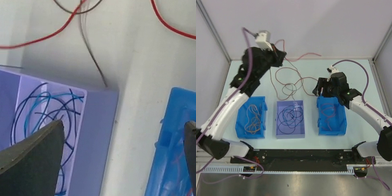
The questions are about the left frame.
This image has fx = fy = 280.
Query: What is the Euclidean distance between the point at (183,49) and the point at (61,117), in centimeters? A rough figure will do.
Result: About 18 cm apart.
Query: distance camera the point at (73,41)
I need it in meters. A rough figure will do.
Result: Depth: 0.36 m.
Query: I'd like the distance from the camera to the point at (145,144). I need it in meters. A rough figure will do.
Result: 0.31 m from the camera.
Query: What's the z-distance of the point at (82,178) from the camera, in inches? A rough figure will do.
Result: It's about 12 in away.
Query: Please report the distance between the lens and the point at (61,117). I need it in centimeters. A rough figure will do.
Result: Maybe 37 cm.
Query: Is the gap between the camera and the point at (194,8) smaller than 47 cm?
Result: yep
